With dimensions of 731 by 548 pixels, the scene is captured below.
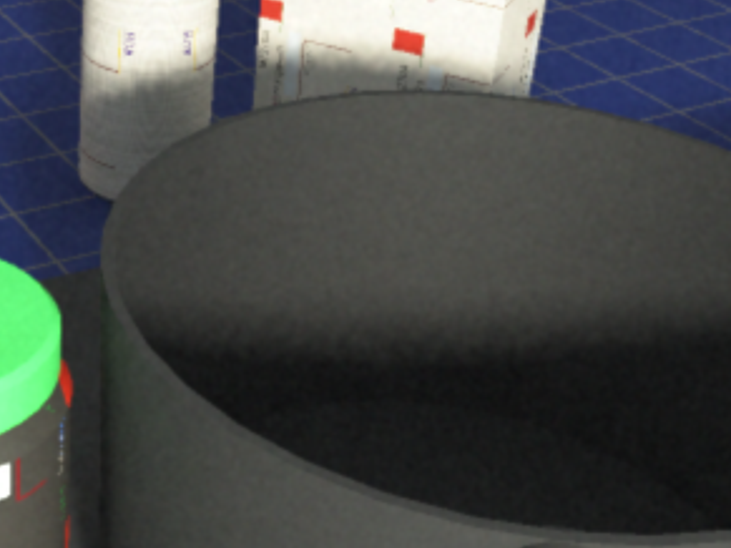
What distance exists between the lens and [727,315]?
47.5cm

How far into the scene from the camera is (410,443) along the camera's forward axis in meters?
0.51

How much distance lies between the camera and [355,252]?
497 mm

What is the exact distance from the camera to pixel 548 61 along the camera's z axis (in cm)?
79.7

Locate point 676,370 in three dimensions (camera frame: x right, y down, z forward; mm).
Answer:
(91, 28, 494)

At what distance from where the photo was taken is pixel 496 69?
597 mm

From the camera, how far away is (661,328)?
1.616ft

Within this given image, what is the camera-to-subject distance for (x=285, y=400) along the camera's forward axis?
0.52 m

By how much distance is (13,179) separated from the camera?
637 millimetres
